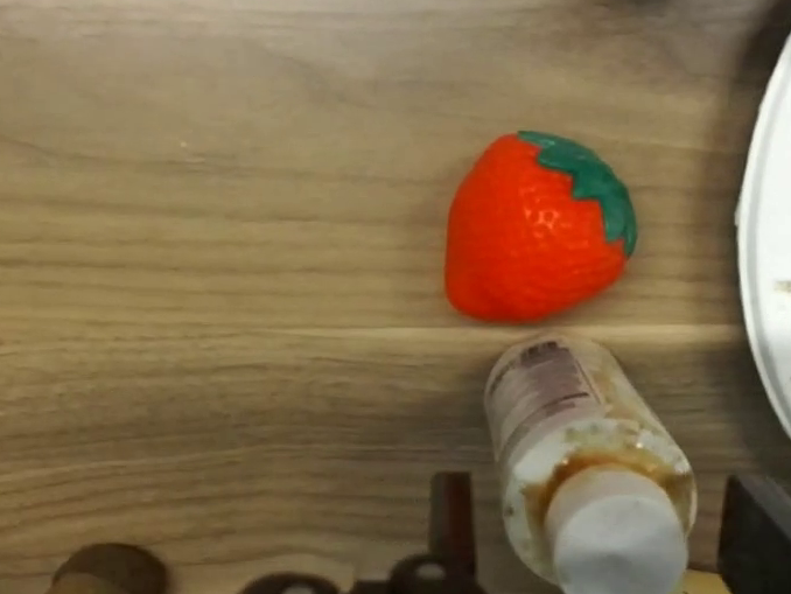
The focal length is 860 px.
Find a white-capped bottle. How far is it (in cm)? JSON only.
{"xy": [595, 468], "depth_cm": 17.0}
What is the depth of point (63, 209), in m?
0.236
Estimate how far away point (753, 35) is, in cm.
22.0
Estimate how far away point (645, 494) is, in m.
0.160
